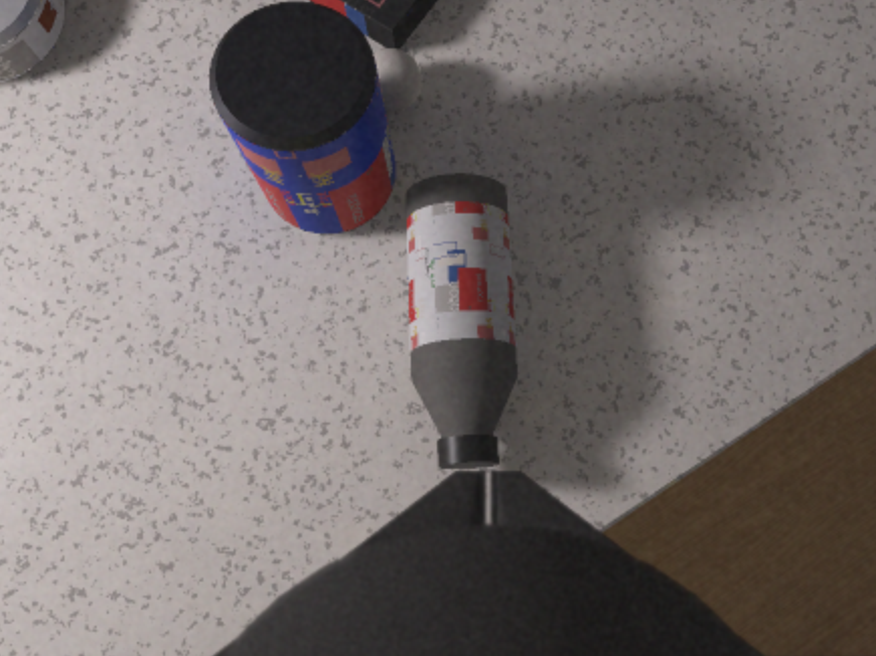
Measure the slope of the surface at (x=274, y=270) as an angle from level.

approximately 0°

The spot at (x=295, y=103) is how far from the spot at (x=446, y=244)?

approximately 97 millimeters

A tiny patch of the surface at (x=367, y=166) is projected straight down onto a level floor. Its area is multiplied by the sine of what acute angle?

approximately 0°

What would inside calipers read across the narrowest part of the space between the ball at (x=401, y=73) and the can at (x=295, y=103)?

approximately 6 millimeters

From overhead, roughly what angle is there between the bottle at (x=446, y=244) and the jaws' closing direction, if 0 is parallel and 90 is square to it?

approximately 87°

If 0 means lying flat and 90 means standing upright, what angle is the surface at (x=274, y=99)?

approximately 0°

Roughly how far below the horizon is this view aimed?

approximately 75°

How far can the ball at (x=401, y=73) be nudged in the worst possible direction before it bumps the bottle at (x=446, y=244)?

approximately 57 millimeters

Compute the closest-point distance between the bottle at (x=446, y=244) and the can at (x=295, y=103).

approximately 14 millimeters

